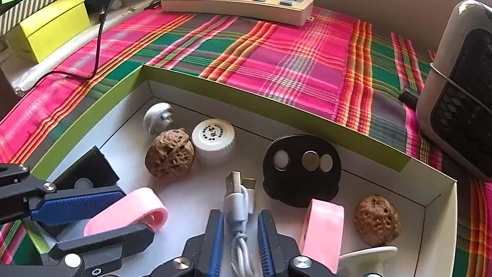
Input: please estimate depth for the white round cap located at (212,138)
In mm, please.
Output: 143
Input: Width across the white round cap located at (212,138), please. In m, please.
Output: 0.026
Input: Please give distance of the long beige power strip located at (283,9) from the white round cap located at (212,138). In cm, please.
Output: 24.6
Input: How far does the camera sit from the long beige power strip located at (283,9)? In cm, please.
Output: 27.6
